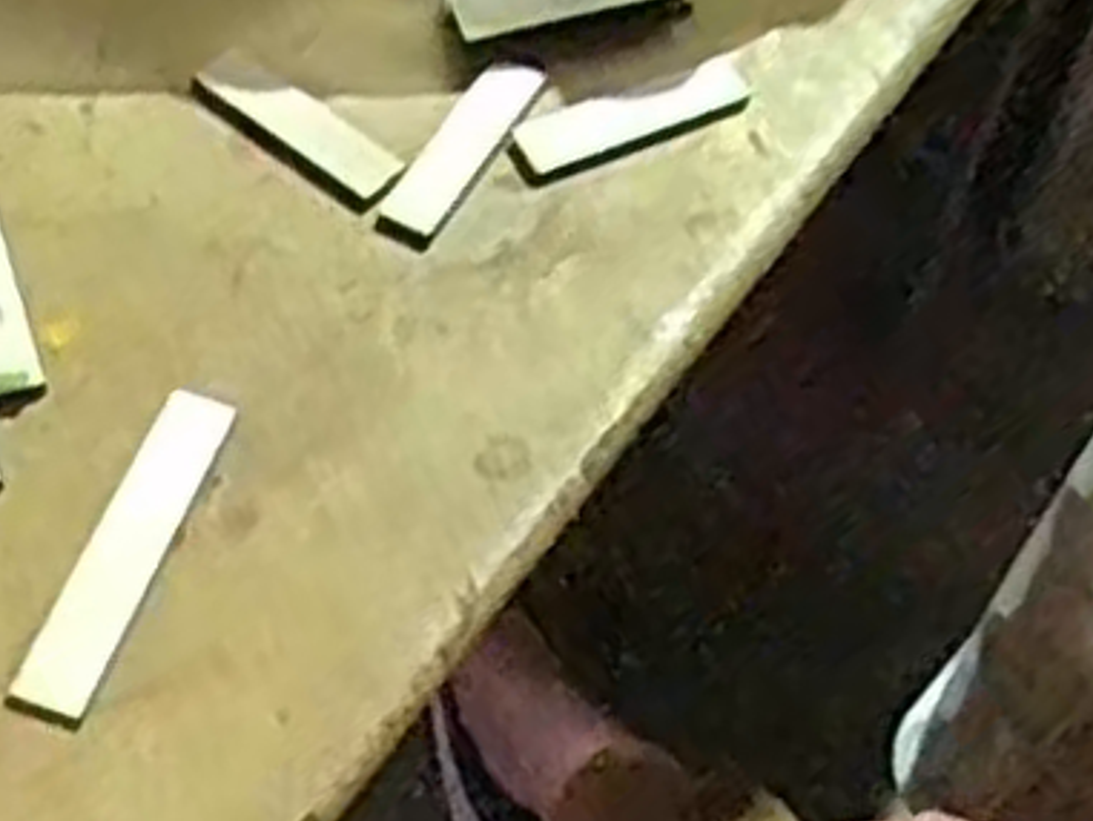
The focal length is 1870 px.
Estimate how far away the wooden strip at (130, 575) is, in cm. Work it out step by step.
Opposite edges: (205, 397), (39, 714)
Actual size: about 7.6 cm
Size in pixels = sqrt((205 - 39)^2 + (714 - 397)^2) = 358 px
Depth = focal length * actual size / size in pixels = 1870 * 7.6 / 358 = 39.7 cm
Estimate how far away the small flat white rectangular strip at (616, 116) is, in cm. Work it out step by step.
Opposite edges: (518, 155), (746, 80)
Actual size: about 5.9 cm
Size in pixels = sqrt((746 - 518)^2 + (155 - 80)^2) = 240 px
Depth = focal length * actual size / size in pixels = 1870 * 5.9 / 240 = 46.0 cm
